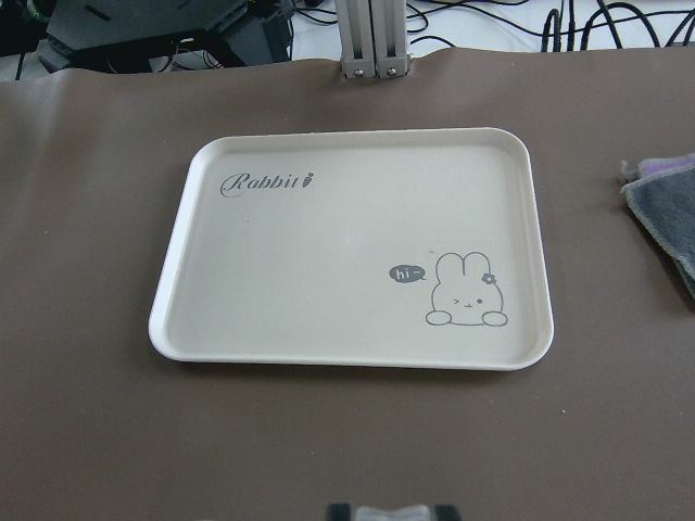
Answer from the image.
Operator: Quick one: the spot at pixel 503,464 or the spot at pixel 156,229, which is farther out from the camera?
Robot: the spot at pixel 156,229
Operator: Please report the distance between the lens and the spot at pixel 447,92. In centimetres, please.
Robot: 49.1 cm
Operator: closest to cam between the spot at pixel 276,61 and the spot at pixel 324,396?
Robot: the spot at pixel 324,396
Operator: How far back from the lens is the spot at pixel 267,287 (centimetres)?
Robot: 41.5 cm
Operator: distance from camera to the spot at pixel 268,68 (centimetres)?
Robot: 54.0 cm
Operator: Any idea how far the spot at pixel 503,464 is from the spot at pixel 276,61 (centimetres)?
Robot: 52.2 cm
